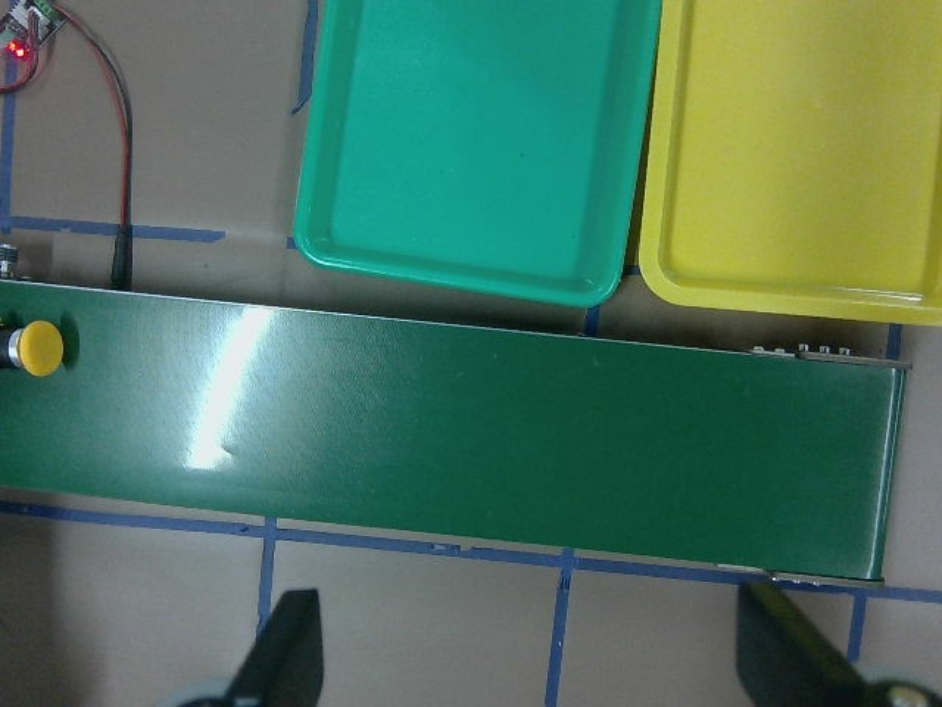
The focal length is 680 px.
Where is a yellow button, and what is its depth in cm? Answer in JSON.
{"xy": [40, 339], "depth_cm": 47.1}
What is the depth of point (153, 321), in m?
0.486
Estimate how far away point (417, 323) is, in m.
0.481
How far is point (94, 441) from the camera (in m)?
0.491
